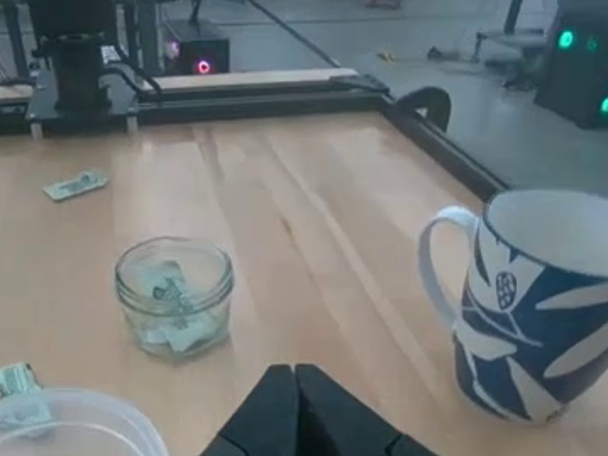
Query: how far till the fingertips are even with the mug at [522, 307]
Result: About 14.3 cm.
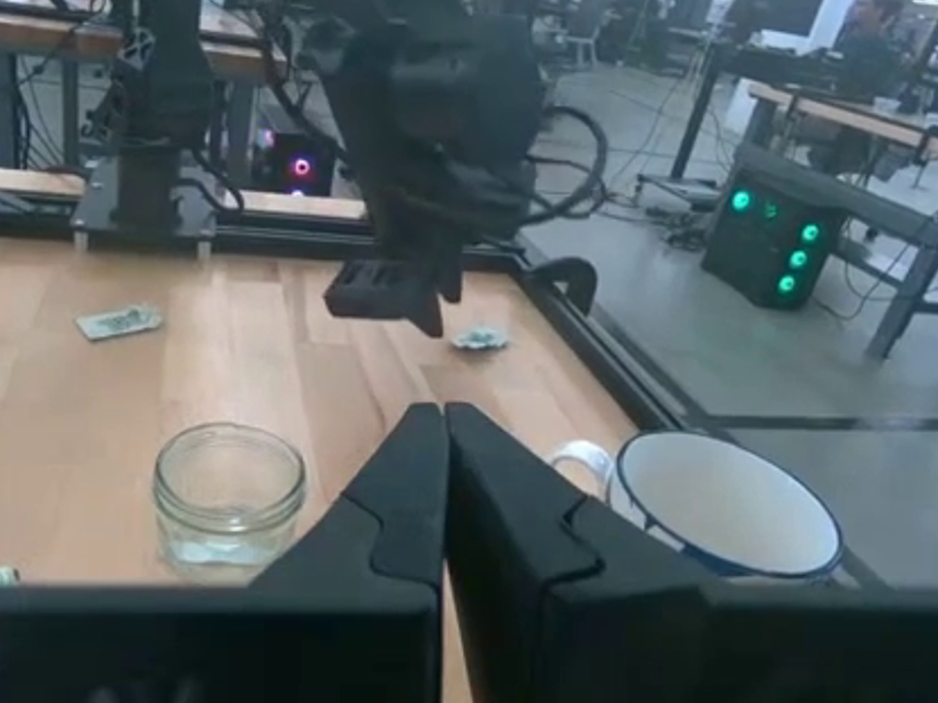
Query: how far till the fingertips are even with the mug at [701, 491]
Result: About 17.0 cm.
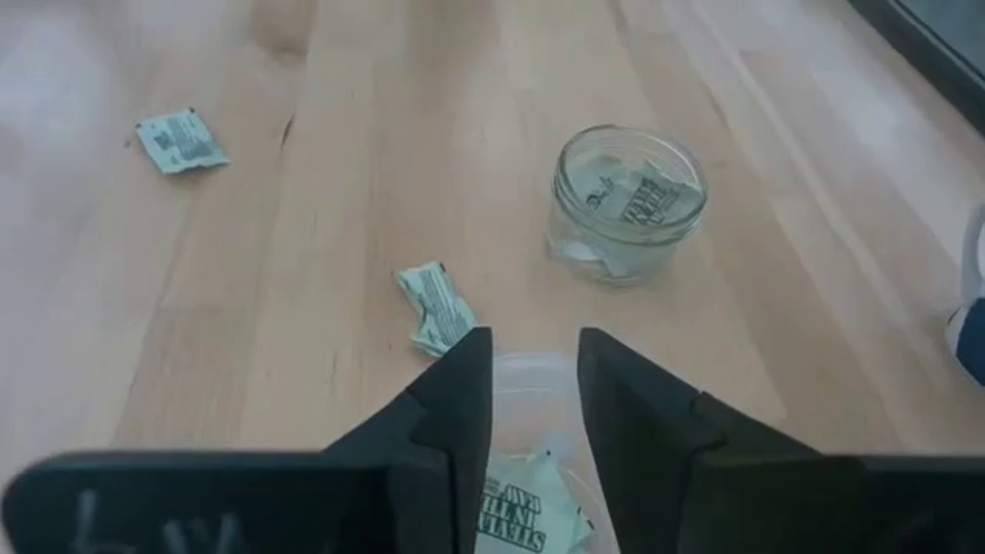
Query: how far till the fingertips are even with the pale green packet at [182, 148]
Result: About 19.8 cm.
